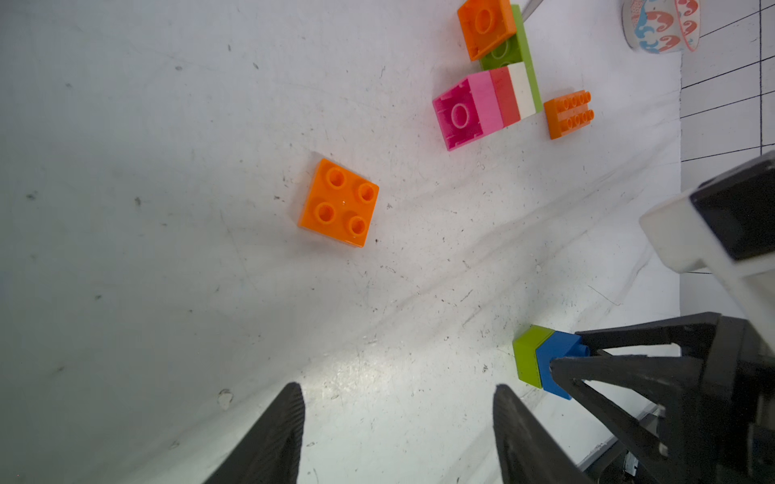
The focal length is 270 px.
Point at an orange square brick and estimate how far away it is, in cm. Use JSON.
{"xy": [339, 204], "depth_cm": 12.7}
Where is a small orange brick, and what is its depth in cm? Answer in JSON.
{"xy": [567, 113], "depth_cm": 24.8}
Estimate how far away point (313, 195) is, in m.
0.122
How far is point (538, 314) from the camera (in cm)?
23.7
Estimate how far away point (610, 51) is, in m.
0.324
